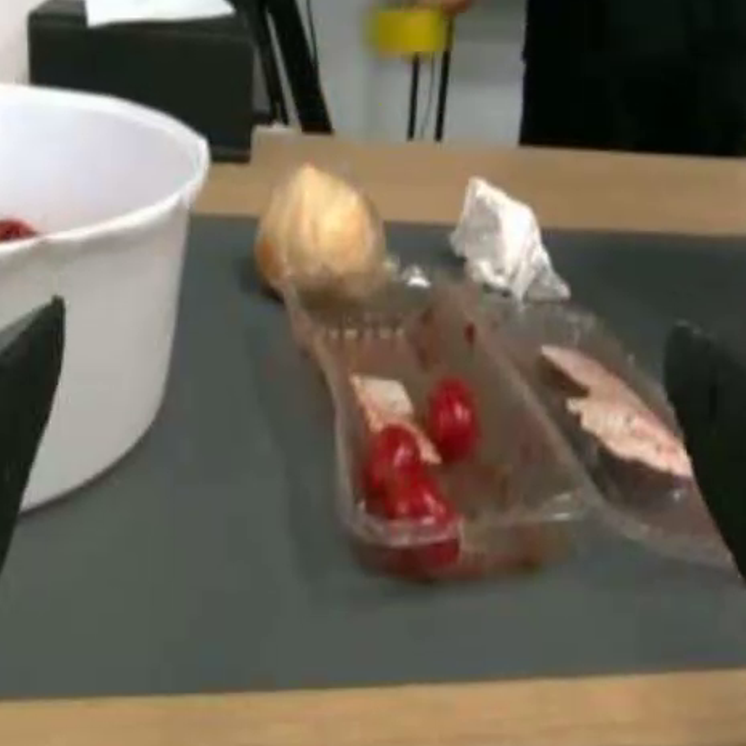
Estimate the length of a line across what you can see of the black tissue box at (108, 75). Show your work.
Actual size ~ 19.8 cm
Edges: (29, 67), (254, 90)
Size in the image = sqrt((254 - 29)**2 + (90 - 67)**2) = 226 px
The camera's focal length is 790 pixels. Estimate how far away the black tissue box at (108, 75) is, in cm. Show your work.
Distance from the camera = focal length * actual size / size in the image = 790 * 19.8 / 226 = 69.2 cm
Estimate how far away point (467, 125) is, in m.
3.479
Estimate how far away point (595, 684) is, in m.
0.262
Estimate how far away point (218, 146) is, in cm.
72.8
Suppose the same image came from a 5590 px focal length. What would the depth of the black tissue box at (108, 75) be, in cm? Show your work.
Distance from the camera = focal length * actual size / size in the image = 5590 * 19.8 / 226 = 489.7 cm
